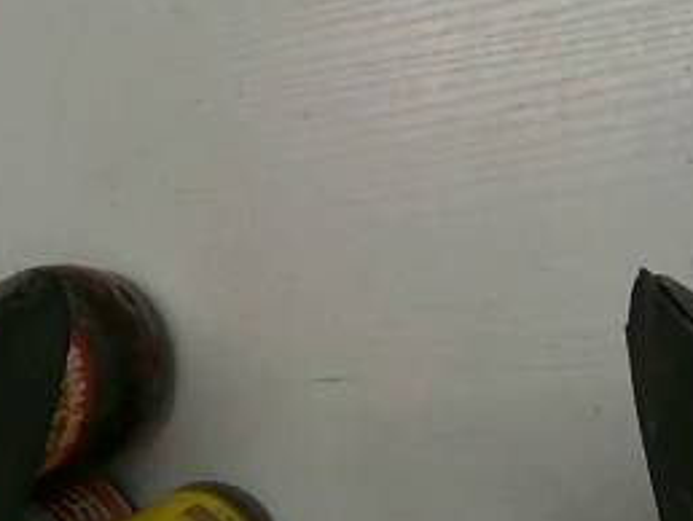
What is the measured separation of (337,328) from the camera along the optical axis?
0.324 metres

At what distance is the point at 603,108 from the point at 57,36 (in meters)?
0.184

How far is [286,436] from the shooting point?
33.2 centimetres

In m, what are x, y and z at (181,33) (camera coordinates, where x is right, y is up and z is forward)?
(-0.053, 0.074, 0.338)

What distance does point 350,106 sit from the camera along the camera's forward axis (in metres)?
0.318

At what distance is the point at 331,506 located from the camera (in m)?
0.327

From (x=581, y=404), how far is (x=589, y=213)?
54 mm

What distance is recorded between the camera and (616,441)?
295mm

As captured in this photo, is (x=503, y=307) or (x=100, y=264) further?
(x=100, y=264)

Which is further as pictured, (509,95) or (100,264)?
(100,264)

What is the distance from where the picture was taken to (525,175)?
30.0 cm

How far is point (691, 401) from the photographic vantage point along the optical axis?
11.9 cm

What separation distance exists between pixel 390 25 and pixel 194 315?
11.1 centimetres

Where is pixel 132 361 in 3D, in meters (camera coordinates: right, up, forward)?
(-0.065, -0.030, 0.326)

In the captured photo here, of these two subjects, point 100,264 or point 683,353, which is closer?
point 683,353

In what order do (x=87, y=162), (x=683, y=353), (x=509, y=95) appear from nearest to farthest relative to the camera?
(x=683, y=353) < (x=509, y=95) < (x=87, y=162)

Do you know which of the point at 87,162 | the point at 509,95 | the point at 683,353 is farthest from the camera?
the point at 87,162

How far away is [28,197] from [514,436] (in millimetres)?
181

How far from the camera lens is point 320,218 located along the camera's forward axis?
324mm

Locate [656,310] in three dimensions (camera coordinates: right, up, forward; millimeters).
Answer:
(40, -6, 135)

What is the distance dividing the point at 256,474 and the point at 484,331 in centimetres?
8.7

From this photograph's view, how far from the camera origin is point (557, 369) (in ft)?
0.985
